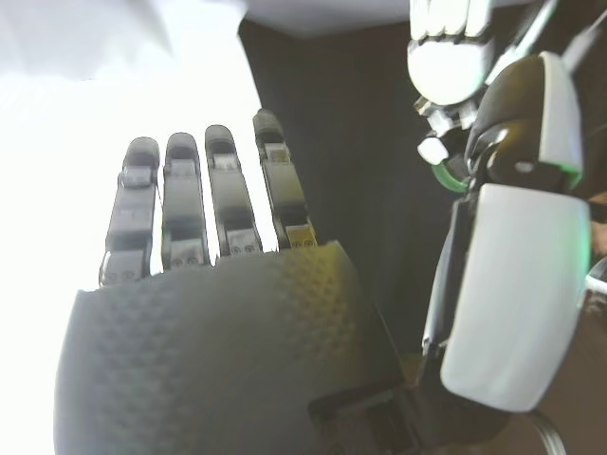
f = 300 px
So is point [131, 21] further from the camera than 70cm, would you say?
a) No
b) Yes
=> a) No
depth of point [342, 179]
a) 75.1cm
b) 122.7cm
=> a) 75.1cm
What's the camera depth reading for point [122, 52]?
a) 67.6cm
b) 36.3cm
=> b) 36.3cm
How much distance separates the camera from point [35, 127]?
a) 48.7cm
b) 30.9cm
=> b) 30.9cm
